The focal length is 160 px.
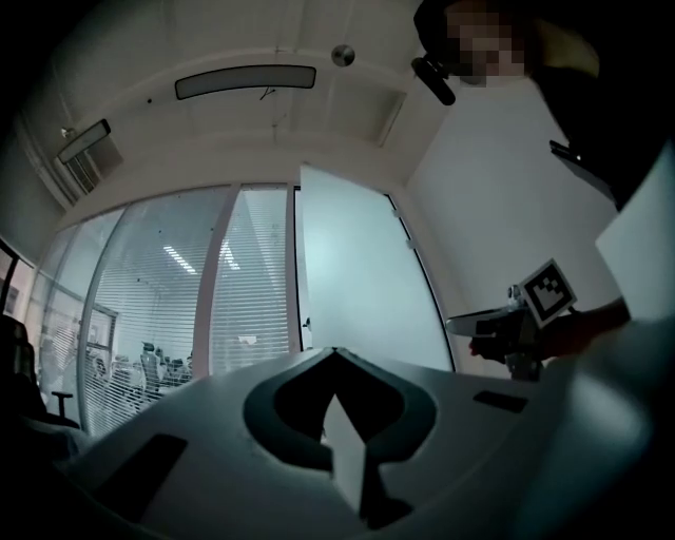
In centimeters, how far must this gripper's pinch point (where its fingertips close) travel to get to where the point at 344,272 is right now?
62.8

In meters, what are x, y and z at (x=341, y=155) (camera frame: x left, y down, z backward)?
(-0.035, -1.328, -1.609)

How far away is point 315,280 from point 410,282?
689mm

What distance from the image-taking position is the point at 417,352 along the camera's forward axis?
2.516ft

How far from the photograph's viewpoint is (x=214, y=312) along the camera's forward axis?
659 mm

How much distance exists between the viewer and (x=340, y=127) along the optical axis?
1.857 m

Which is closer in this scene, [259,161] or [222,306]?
[222,306]

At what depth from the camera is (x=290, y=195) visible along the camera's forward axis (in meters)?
1.116

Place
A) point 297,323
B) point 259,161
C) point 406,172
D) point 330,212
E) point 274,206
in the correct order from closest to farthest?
point 297,323 → point 330,212 → point 274,206 → point 259,161 → point 406,172

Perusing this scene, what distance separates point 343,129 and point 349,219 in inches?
78.93

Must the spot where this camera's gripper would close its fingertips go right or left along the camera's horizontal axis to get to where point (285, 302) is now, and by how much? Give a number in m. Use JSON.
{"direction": "left", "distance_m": 0.273}

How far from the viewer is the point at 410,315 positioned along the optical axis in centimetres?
87.8

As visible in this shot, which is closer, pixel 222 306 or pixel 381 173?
pixel 222 306

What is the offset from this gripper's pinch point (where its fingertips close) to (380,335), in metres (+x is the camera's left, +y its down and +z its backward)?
(-0.187, 0.253, -0.584)

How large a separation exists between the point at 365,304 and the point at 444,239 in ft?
3.175

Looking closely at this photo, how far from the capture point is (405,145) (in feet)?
5.529

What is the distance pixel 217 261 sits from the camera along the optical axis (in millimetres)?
774

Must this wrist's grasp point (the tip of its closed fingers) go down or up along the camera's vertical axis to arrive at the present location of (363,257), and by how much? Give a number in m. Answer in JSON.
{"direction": "up", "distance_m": 0.121}

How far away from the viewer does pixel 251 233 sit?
2.981 ft

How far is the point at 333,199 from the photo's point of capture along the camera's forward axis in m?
0.954

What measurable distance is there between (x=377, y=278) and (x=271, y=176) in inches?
47.26

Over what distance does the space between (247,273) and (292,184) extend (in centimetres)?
83.6

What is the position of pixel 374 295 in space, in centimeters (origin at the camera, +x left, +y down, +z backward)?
(-18.7, 13.1, -79.1)

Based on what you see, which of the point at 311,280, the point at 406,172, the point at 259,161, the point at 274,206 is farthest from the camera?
the point at 406,172

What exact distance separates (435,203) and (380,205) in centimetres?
49.7

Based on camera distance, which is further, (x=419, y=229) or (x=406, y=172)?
(x=406, y=172)

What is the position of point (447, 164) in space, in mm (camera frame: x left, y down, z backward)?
(-902, -877, -1014)
